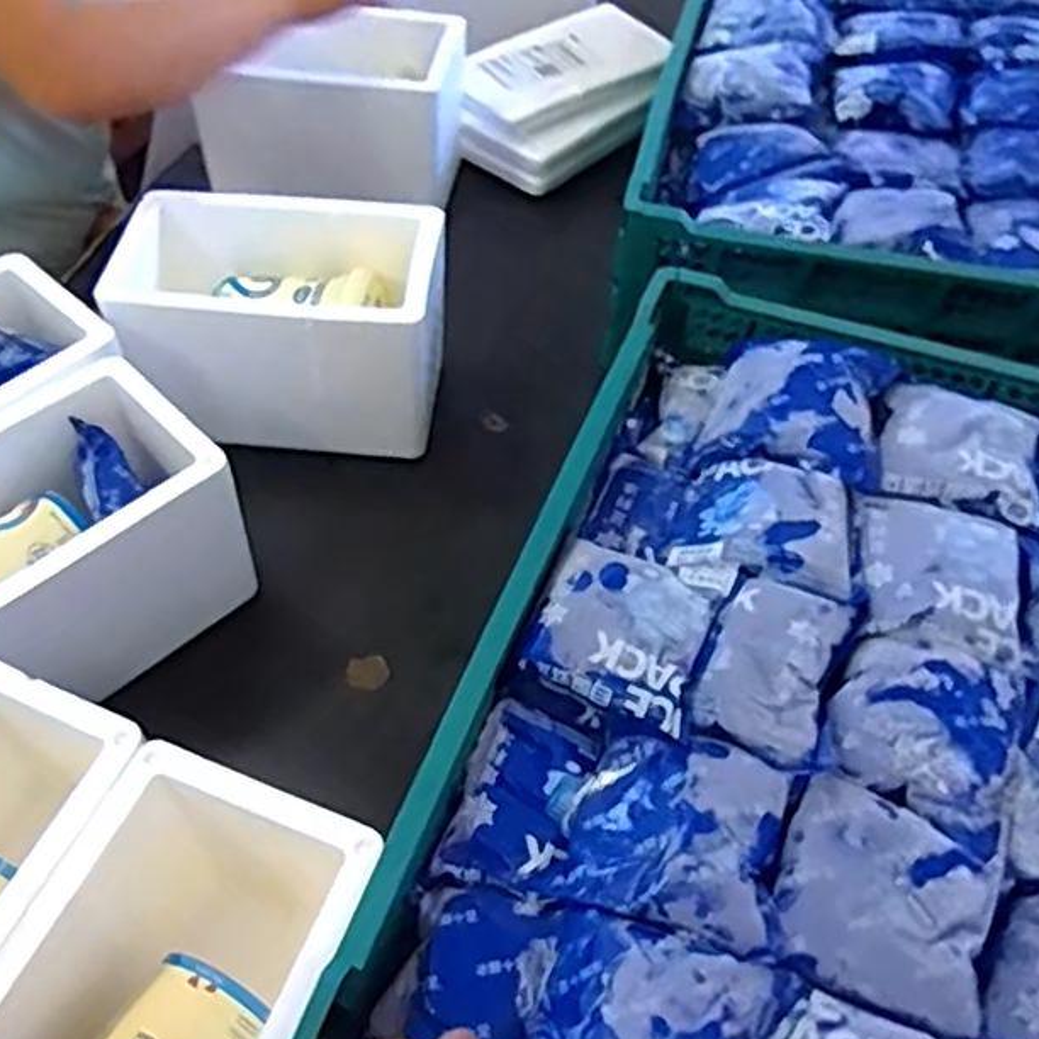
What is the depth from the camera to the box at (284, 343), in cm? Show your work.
Opposite edges: (93, 298), (443, 298)
Real size across the view ≈ 30.2 cm
Apparent size = 443 - 93 = 350 px
Focal length ≈ 950 px
Distance = focal length · real size / apparent size = 950 · 30.2 / 350 = 82.0 cm
